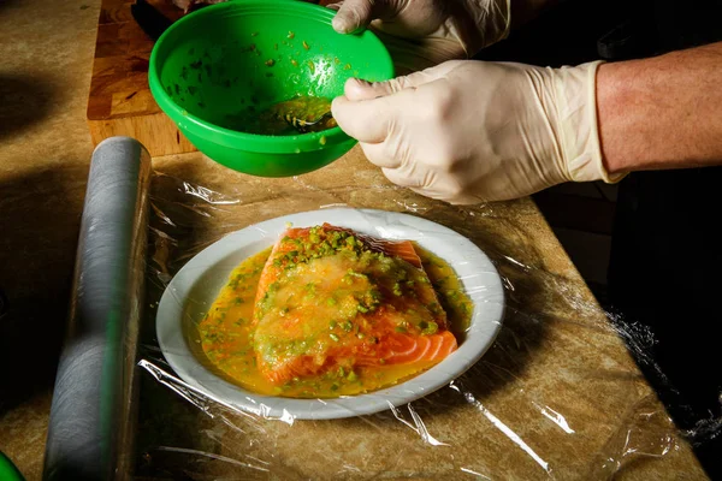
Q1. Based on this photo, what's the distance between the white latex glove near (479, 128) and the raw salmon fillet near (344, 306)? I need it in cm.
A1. 15 centimetres

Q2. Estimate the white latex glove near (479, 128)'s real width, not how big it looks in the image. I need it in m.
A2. 0.10 metres

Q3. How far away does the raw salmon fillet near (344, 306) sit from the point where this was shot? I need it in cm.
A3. 70 centimetres

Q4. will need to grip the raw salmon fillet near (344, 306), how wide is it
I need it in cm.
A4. 12 centimetres

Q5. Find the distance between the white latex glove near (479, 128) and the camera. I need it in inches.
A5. 28 inches

